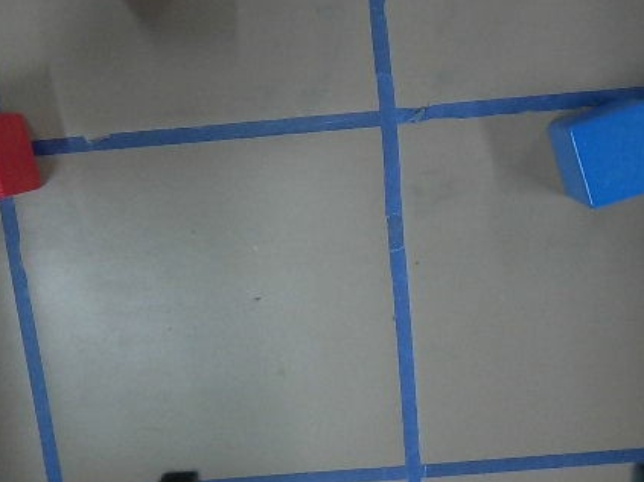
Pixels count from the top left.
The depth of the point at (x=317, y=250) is 452 mm.
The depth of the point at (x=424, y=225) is 445 mm.
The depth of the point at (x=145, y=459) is 486 mm.
